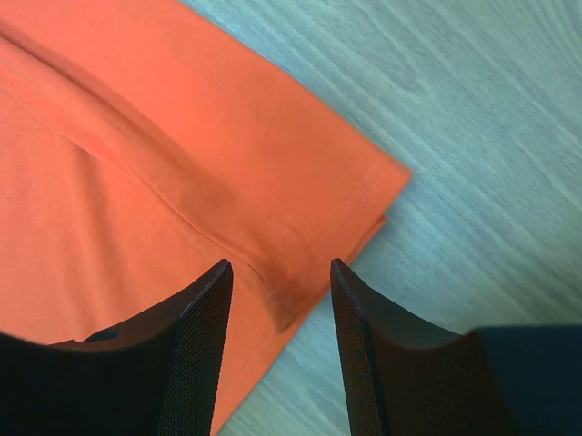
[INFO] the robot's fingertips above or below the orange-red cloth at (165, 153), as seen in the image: Below
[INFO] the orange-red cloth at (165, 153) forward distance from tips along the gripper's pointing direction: 78 mm
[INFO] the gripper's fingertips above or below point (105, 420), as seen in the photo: Above
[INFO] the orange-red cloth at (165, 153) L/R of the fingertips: Left
